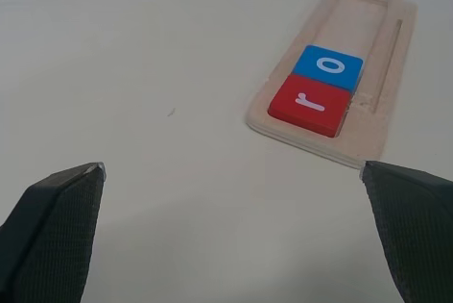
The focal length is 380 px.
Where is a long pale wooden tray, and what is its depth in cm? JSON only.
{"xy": [369, 27], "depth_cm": 24.8}
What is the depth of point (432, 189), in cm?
7.6
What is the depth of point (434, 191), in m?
0.075
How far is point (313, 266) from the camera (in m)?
0.119
